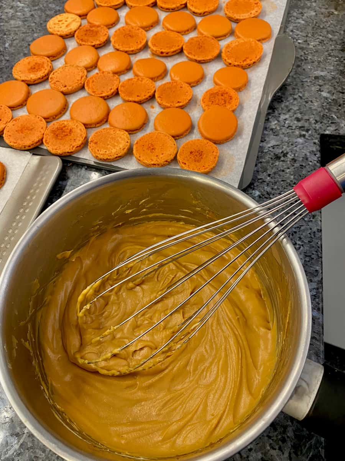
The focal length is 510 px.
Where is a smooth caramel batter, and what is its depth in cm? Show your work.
Position in the image: (181, 377)
Edges: (43, 309), (266, 387)
Apparent size = √((266 − 43)² + (387 − 309)²) = 236 px
True size ≈ 16.1 cm
Depth = focal length × true size / apparent size = 510 × 16.1 / 236 = 34.8 cm
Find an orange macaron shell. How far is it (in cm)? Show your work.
Position in the image: (155, 149)
Edges: (133, 151), (176, 147)
Apparent size = √((176 − 133)² + (151 − 147)²) = 43 px
True size ≈ 4.1 cm
Depth = focal length × true size / apparent size = 510 × 4.1 / 43 = 48.6 cm
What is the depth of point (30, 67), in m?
0.549
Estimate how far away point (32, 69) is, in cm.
54.8
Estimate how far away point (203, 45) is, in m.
0.554
